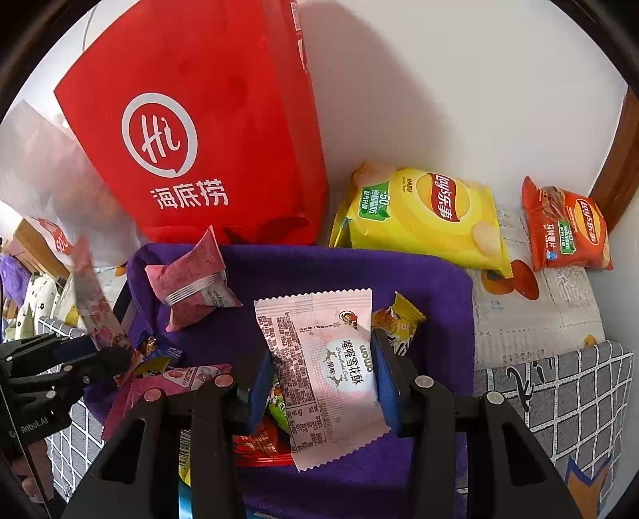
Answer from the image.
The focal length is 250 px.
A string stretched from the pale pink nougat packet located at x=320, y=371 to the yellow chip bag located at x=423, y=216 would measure 17.6cm.
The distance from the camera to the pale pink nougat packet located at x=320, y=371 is 9.5cm.
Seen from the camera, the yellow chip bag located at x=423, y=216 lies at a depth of 21.1cm.
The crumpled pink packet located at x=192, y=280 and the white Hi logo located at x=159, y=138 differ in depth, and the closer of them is the white Hi logo.
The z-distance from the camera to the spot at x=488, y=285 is 20.9cm.
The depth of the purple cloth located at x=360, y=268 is 20.3cm.
